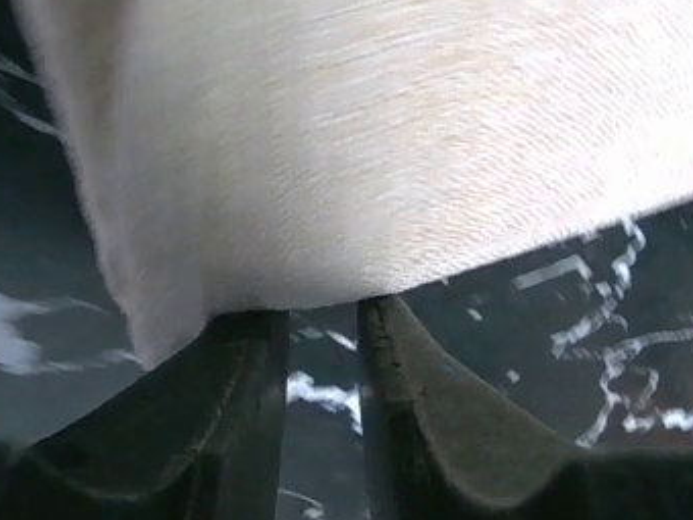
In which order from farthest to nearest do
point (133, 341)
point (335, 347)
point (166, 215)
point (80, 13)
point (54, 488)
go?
point (335, 347) > point (133, 341) > point (166, 215) > point (80, 13) > point (54, 488)

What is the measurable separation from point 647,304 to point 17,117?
6.86 inches

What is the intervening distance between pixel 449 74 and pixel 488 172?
0.02 metres

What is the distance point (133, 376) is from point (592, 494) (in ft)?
0.42

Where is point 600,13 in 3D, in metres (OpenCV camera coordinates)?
(0.035, -0.034, 0.121)

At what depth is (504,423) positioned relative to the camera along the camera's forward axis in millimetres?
84

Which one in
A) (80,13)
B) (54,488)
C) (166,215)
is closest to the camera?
(54,488)

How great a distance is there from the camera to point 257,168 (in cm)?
11.3

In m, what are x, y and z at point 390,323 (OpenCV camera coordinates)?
(0.006, 0.008, 0.115)

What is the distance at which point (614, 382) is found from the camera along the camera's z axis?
0.26 meters

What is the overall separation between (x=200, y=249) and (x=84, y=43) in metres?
0.03

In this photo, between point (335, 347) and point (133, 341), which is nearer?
point (133, 341)

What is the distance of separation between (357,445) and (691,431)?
178 mm

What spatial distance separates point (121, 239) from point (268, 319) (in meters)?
0.02

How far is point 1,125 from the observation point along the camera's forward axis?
0.336ft

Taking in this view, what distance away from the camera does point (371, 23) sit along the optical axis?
0.10m

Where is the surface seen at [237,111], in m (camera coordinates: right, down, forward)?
(-0.013, -0.018, 0.106)

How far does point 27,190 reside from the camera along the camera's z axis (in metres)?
0.11

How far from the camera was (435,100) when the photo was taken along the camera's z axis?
117 mm

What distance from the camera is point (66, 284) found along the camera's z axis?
5.02 inches

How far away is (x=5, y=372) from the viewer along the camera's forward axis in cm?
13.6

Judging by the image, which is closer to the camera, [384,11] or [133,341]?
[384,11]
